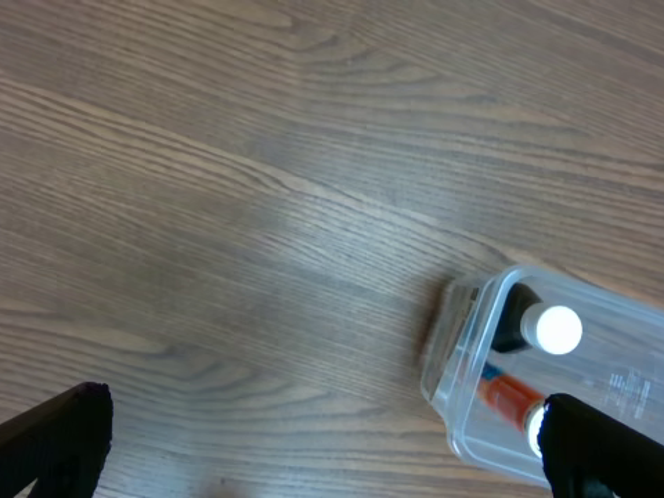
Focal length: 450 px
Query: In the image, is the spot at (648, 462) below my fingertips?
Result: yes
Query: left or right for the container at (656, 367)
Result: right
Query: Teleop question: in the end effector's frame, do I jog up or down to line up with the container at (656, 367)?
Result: down
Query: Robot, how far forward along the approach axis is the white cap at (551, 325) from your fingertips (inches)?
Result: 6.0
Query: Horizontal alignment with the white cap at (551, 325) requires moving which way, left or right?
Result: right
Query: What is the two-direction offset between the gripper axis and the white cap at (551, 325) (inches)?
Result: 5.4 to the right, 3.4 down
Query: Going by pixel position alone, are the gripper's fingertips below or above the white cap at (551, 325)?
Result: below
